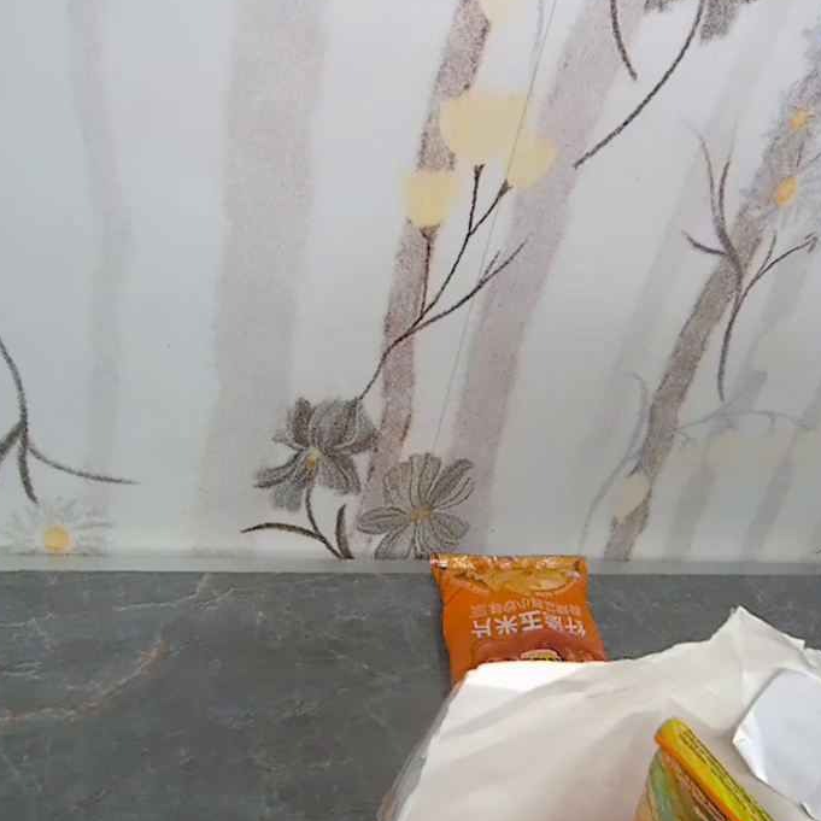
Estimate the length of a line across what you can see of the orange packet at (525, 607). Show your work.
Physical span ≈ 11.5 cm
Edges: (443, 620), (586, 598)
Apparent span = √((586 - 443)² + (620 - 598)²) = 145 px
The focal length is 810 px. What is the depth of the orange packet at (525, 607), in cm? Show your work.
Depth = focal length · physical span / apparent span = 810 · 11.5 / 145 = 64.2 cm
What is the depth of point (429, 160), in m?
0.53
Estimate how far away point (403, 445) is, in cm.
65.0
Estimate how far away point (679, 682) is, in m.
0.27
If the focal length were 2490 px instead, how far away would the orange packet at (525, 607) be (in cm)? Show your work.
Depth = focal length · physical span / apparent span = 2490 · 11.5 / 145 = 197.5 cm
